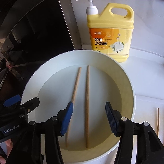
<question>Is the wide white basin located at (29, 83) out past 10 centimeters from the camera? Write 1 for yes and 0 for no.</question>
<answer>1</answer>
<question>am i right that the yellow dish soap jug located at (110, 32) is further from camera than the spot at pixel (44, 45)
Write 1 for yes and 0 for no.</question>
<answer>0</answer>
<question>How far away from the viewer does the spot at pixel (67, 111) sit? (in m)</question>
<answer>0.092</answer>
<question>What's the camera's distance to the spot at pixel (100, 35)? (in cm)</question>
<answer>19.1</answer>
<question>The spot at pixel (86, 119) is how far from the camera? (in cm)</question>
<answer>16.3</answer>
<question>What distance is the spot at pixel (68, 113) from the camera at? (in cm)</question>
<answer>9.1</answer>
